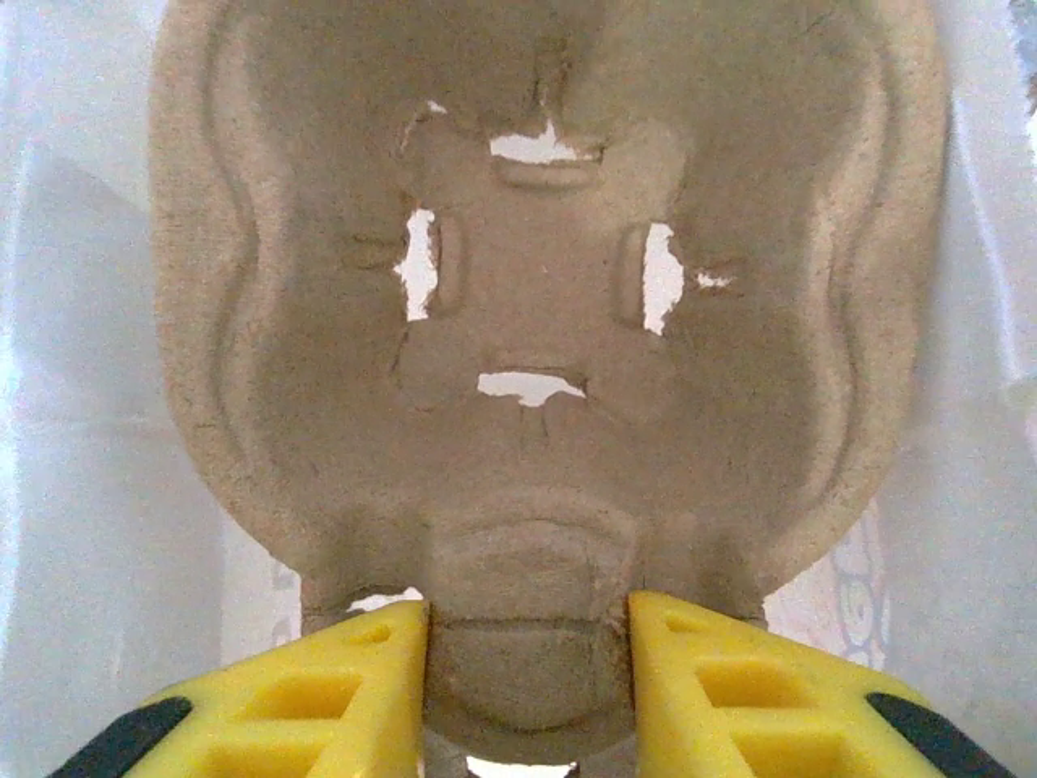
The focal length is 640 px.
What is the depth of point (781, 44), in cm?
8.3
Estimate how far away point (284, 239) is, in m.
0.085
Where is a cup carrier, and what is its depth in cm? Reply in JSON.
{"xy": [535, 292], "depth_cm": 10.8}
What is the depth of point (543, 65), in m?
0.093
